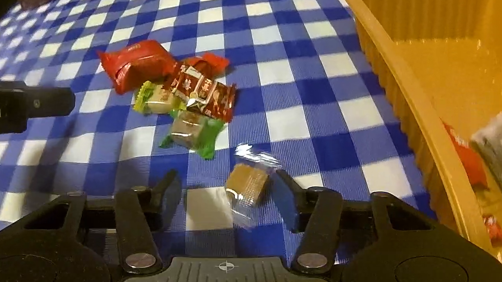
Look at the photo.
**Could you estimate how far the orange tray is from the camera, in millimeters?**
220 mm.

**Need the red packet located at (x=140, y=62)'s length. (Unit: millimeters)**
55 mm.

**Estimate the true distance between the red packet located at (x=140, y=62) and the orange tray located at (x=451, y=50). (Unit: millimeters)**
292 mm.

